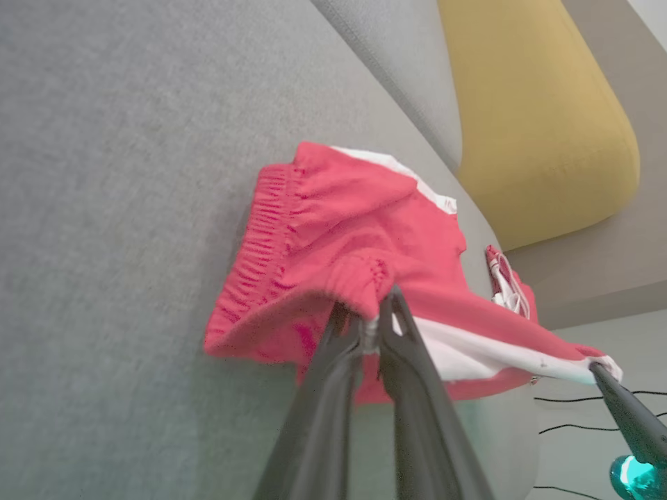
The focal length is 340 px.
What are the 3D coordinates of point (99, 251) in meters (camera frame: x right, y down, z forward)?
(-0.085, 0.001, 0.131)

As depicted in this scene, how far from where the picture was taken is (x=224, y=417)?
0.15m

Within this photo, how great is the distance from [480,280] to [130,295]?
41.9 centimetres

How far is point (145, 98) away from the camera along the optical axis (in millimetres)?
160

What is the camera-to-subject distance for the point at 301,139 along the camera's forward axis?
23.4 cm

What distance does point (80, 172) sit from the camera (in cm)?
13.3

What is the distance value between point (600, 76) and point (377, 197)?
0.91 m

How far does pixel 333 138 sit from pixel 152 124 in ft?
0.44

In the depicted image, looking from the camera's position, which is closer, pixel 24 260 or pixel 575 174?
pixel 24 260

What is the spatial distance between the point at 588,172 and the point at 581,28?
0.77 meters

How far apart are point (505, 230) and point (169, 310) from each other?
0.90m

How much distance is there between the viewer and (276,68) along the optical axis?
0.787ft

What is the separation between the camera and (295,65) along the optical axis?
0.849 ft

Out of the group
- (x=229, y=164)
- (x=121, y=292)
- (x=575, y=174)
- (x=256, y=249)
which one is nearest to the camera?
(x=121, y=292)

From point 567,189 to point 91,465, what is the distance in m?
0.89

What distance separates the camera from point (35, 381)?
11.0 centimetres

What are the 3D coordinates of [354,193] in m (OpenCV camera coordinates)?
(0.013, -0.033, 0.197)

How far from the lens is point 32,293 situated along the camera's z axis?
11.5 centimetres

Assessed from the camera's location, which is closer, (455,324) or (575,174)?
(455,324)

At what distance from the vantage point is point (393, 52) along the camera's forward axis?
58.4cm

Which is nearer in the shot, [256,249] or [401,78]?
[256,249]

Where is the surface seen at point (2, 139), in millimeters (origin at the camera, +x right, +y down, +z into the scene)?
(-109, -36, 119)

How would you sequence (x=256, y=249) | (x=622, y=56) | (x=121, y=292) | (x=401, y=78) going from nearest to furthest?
(x=121, y=292), (x=256, y=249), (x=401, y=78), (x=622, y=56)
